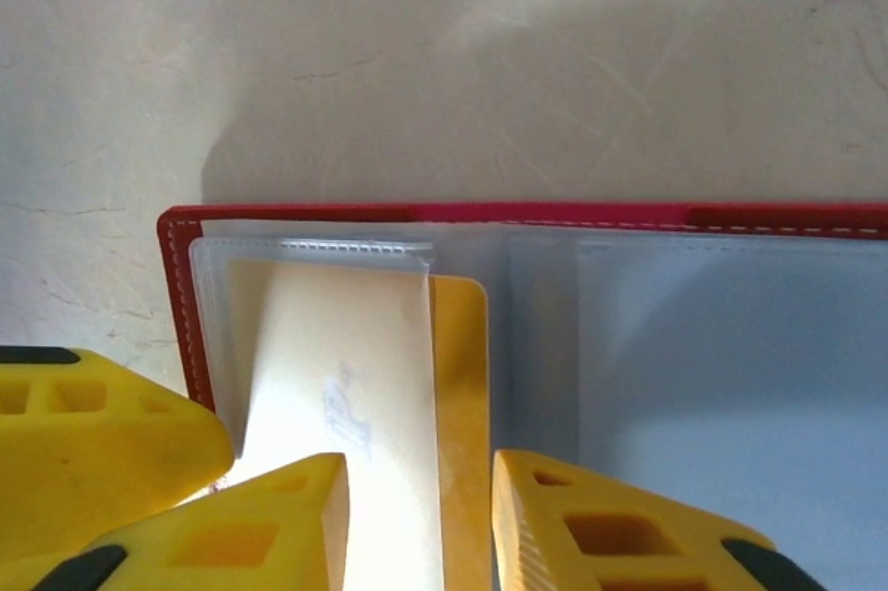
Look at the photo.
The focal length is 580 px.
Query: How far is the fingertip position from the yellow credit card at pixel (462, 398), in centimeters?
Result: around 1.5 cm
